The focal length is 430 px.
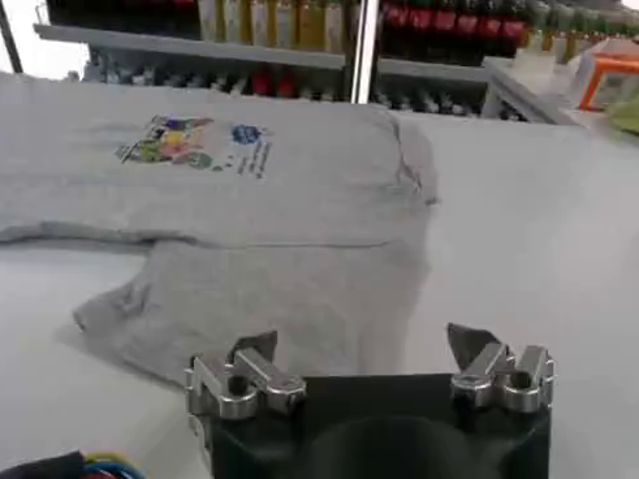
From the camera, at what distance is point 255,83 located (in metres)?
1.44

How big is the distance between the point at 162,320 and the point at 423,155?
35.7 cm

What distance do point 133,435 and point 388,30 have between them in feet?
4.33

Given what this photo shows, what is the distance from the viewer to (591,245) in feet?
1.19

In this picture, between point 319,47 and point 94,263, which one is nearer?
point 94,263

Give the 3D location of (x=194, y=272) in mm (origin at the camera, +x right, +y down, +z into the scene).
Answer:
(-84, 23, 300)

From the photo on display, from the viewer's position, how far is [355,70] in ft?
4.02

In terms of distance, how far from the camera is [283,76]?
149.2 centimetres

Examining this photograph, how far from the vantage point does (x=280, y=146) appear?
497 millimetres

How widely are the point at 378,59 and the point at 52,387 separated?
4.127ft

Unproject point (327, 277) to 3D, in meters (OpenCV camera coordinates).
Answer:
(0.006, 0.027, 0.304)

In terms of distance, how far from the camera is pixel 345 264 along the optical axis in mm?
317

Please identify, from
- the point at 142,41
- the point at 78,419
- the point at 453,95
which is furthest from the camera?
the point at 453,95

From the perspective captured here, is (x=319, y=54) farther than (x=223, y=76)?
No

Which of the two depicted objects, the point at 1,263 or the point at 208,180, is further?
the point at 208,180

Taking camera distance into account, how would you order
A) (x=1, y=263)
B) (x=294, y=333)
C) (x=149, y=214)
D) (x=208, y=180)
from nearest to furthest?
(x=294, y=333) → (x=1, y=263) → (x=149, y=214) → (x=208, y=180)

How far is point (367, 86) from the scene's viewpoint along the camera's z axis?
49.02 inches

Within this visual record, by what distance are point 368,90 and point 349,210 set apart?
968 millimetres

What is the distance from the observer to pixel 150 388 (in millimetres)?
225

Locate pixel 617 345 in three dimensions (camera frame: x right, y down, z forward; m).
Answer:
(0.194, 0.069, 0.262)

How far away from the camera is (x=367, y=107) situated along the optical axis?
64.3cm

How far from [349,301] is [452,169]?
265 millimetres

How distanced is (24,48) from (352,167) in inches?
82.59
